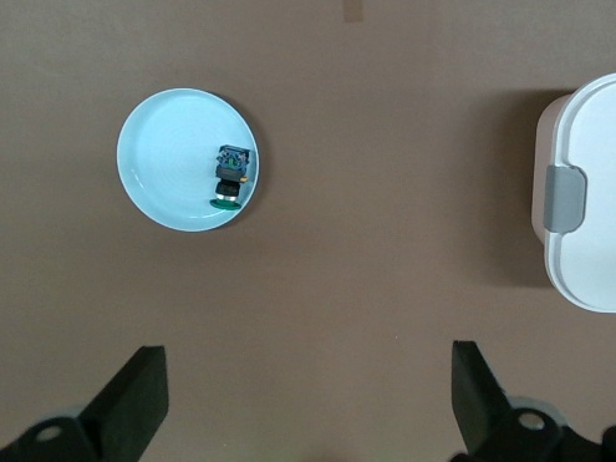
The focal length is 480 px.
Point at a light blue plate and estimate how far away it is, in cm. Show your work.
Position in the image: (173, 135)
Edges: (187, 89), (187, 231)
Span in pixels = 231 − 89 = 142 px
Actual span ≈ 18.3 cm
Distance = focal length × actual span ÷ span in pixels = 480 × 18.3 ÷ 142 = 61.9 cm
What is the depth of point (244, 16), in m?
0.593
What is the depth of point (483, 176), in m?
0.612
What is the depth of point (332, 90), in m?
0.603
